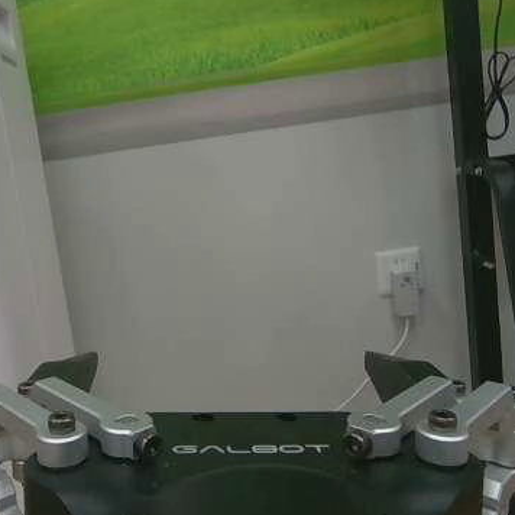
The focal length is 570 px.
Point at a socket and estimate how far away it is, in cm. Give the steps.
Position in the image: (398, 259)
Edge pixels: (377, 273), (422, 269)
Size in pixels = sqrt((422 - 377)^2 + (273 - 269)^2) = 45 px
Real size: about 8.2 cm
Distance from the camera = focal length * real size / size in pixels = 570 * 8.2 / 45 = 103.9 cm
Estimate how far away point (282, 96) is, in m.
1.027
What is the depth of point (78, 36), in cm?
101.0
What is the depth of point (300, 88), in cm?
102.5
